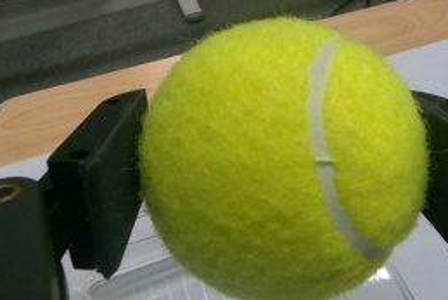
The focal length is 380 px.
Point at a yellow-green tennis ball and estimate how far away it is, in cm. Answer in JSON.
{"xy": [284, 156], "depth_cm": 7.4}
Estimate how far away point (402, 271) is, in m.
0.245
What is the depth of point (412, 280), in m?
0.241
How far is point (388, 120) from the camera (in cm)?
8.0
